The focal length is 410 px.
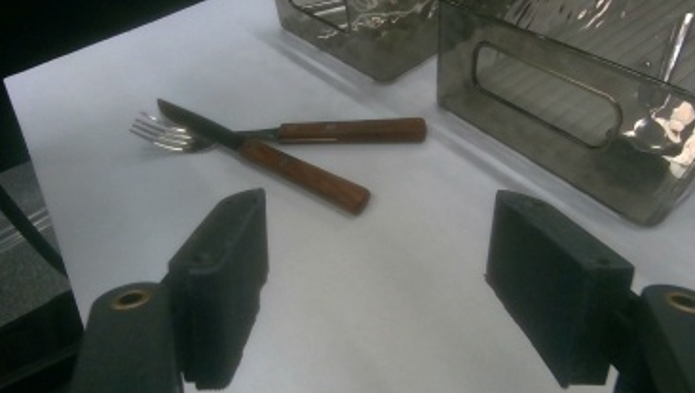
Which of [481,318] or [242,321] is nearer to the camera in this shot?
[242,321]

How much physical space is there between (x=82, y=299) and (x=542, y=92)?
0.993 ft

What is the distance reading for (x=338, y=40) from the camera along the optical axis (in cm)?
32.0

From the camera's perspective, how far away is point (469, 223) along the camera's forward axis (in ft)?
0.727

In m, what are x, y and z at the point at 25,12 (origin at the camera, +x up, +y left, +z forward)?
(0.405, 0.707, 0.882)

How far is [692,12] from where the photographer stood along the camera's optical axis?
0.322 meters

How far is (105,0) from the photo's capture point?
0.910m

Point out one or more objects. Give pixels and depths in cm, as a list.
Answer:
- knife [270,160]: 25.8 cm

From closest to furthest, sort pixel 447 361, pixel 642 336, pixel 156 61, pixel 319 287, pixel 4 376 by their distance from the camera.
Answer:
pixel 642 336 → pixel 447 361 → pixel 319 287 → pixel 4 376 → pixel 156 61

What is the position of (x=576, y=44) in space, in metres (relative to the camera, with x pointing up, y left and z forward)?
(0.116, -0.174, 0.313)

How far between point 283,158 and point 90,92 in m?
0.221

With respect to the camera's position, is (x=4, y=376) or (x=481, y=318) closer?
(x=481, y=318)

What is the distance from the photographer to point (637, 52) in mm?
298

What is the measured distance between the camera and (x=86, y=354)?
0.053m

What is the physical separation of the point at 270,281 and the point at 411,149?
120 mm

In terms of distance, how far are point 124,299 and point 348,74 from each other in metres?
0.287

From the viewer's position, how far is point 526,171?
0.786ft

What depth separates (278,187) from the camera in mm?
256
